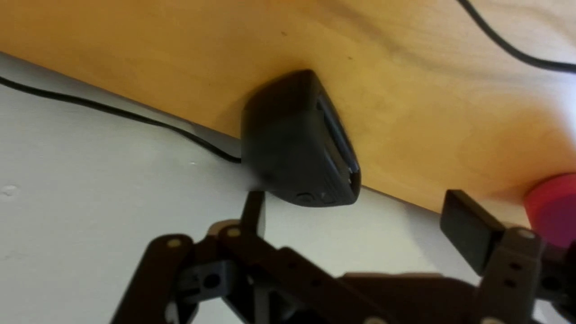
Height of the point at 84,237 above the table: 88 millimeters
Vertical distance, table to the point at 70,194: 66 millimeters
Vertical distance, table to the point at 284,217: 34 millimeters
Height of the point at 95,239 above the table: 87 millimeters
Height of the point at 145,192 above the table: 50 millimeters
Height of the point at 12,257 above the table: 105 millimeters
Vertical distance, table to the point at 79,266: 103 millimeters
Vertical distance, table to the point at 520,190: 0 millimeters
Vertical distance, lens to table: 174 millimeters
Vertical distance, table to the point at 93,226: 80 millimeters
